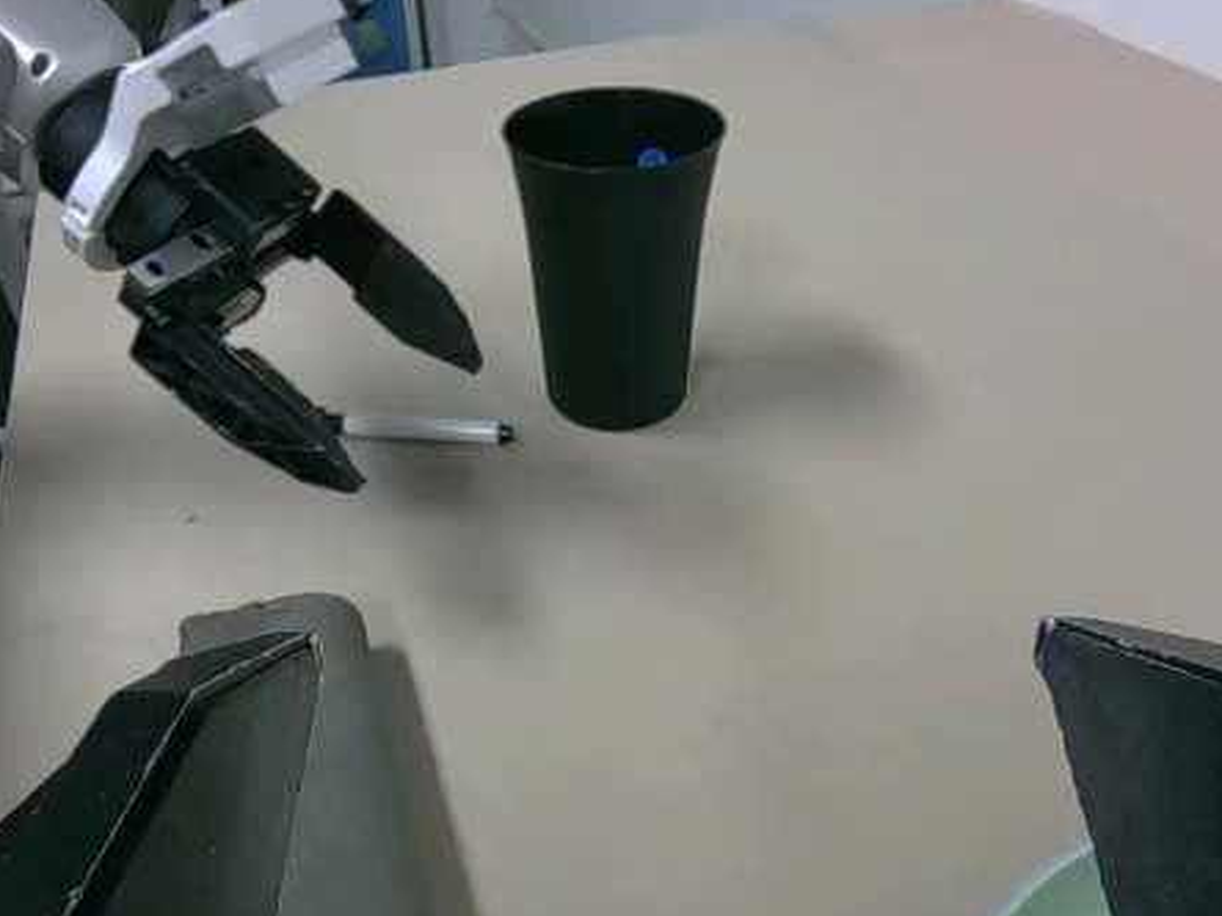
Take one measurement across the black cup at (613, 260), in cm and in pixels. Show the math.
True span ≈ 13.0 cm
Edge pixels: (613, 89), (613, 429)
Span in the image = 429 − 89 = 340 px
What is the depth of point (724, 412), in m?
0.430
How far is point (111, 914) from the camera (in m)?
0.063
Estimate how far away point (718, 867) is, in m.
0.278
